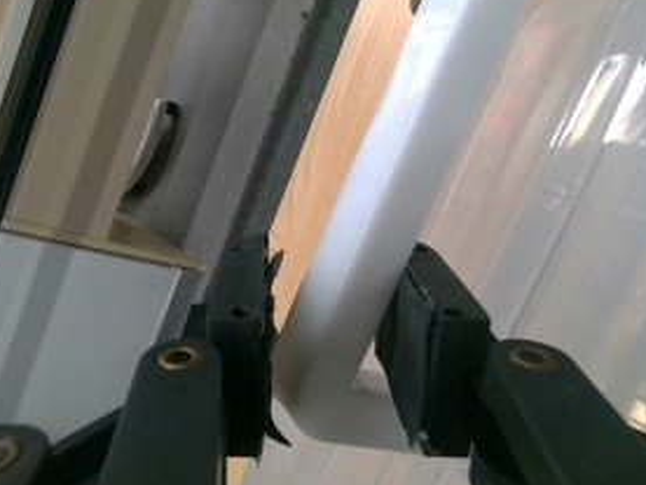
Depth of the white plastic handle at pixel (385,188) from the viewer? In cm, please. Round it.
about 9 centimetres
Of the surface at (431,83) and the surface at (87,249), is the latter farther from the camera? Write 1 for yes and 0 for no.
1
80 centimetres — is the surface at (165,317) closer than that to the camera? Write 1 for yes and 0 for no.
0
